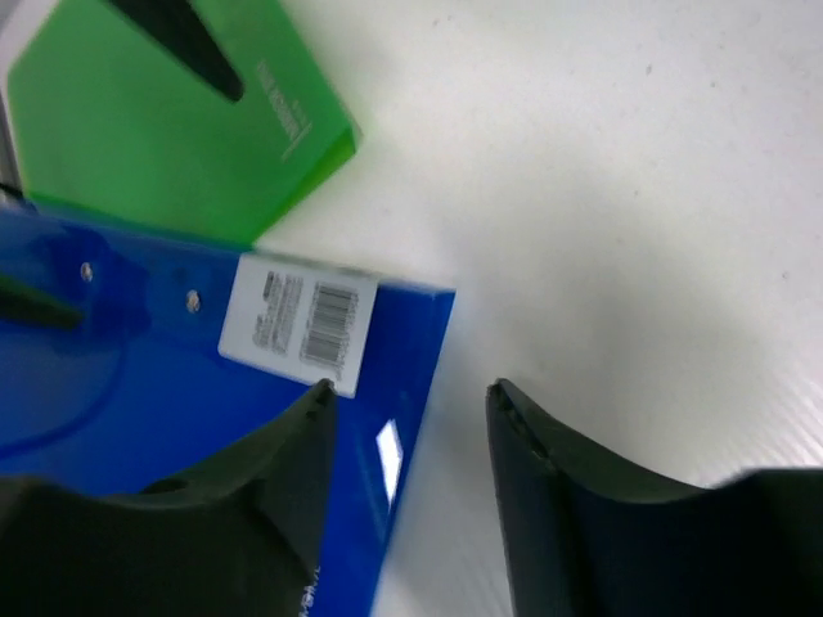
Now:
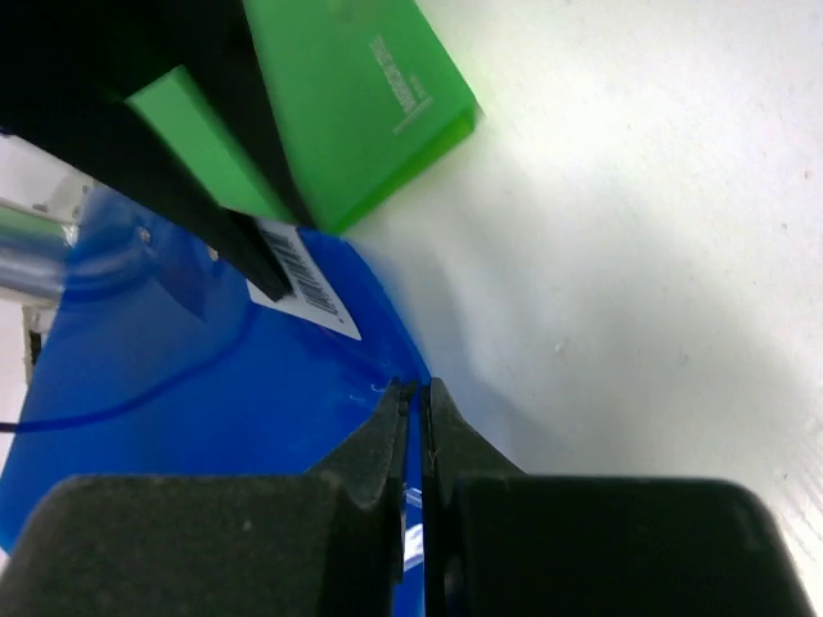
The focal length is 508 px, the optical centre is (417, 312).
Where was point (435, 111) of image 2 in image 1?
[316, 137]
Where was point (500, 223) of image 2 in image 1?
[383, 243]
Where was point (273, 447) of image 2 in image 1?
hidden
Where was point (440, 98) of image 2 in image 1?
[320, 124]
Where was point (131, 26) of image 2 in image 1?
out of view
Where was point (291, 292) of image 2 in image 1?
moved
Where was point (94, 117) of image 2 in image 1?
moved
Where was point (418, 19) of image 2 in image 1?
[297, 44]
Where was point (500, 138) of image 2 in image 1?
[380, 160]
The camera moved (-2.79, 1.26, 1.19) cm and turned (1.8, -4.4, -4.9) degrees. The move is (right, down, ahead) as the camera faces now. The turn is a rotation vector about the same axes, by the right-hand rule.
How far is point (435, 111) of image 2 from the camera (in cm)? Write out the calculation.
In image 1: (316, 137)
Lens distortion: small
Corrected for the turn = (316, 137) rotated by (-1.8, 4.4, 4.9) degrees = (371, 150)
Disparity in x = 371 - 435 = -64 px
Pixels from centre = 371 - 417 = -46 px
Depth = (focal length * move right - pixels from centre * move ahead) / disparity = (508 * (-2.79) - (-46) * 1.19) / (-64) = (-1417.32 - (-54.74)) / (-64) = -1362.58 / (-64) = 21.3 cm
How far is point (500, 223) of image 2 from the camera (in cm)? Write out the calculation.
In image 1: (383, 243)
Lens distortion: small
Corrected for the turn = (383, 243) rotated by (-1.8, 4.4, 4.9) degrees = (427, 258)
Disparity in x = 427 - 500 = -73 px
Pixels from centre = 427 - 417 = 10 px
Depth = (focal length * move right - pixels from centre * move ahead) / disparity = (508 * (-2.79) - 10 * 1.19) / (-73) = (-1417.32 - 11.9) / (-73) = -1429.22 / (-73) = 19.6 cm
